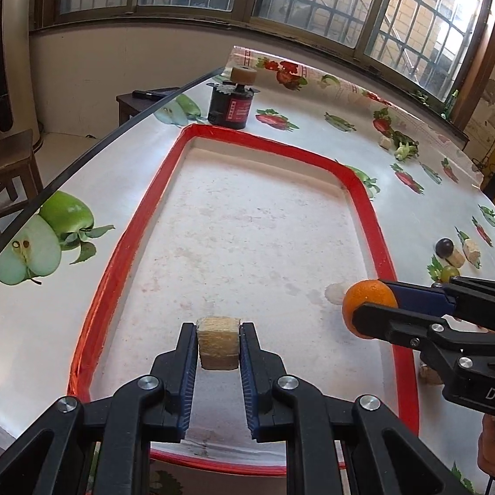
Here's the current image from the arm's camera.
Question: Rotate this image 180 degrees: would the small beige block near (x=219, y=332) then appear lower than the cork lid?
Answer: No

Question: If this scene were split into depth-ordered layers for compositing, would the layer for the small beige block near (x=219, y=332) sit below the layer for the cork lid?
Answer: No

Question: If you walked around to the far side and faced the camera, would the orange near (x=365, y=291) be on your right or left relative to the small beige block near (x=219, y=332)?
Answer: Left

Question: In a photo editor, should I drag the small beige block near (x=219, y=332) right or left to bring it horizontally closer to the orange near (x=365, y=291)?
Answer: Right

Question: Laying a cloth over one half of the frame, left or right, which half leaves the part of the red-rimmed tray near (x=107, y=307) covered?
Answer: Left

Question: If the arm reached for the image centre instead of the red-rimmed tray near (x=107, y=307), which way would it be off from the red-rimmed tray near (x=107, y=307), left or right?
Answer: Right

